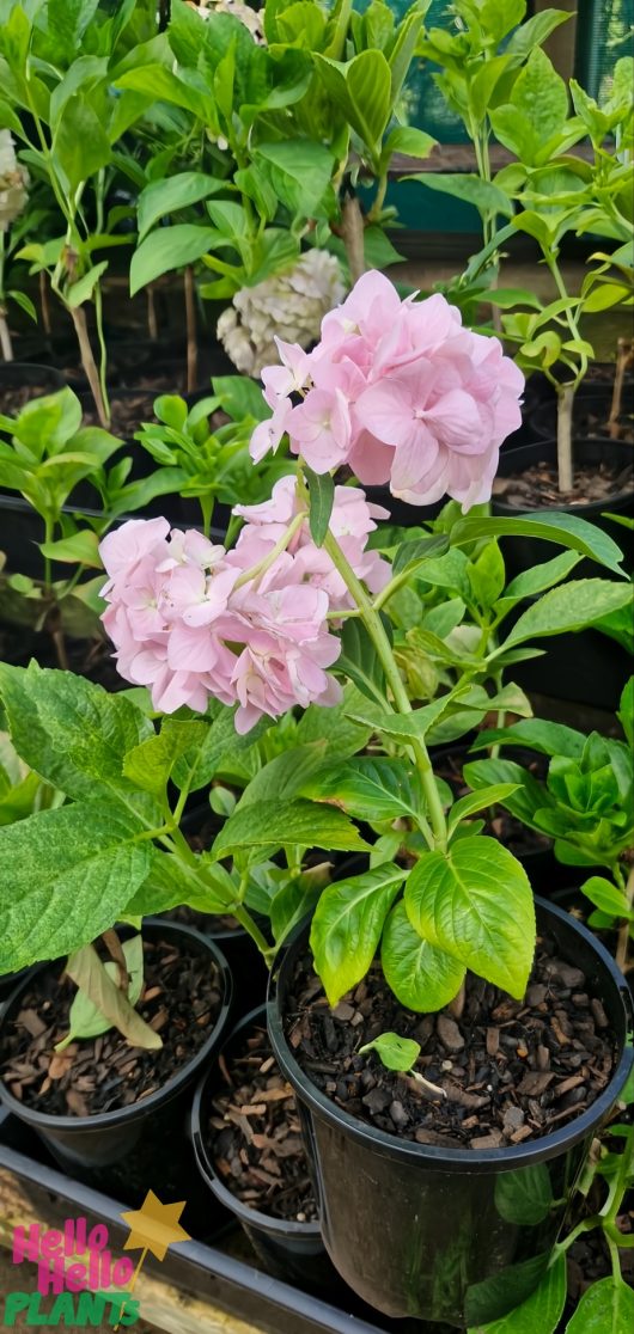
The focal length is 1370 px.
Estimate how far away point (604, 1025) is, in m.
0.77
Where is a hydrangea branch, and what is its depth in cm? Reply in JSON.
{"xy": [394, 685], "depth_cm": 69.9}
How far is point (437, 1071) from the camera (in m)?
0.75
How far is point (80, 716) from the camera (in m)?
0.73
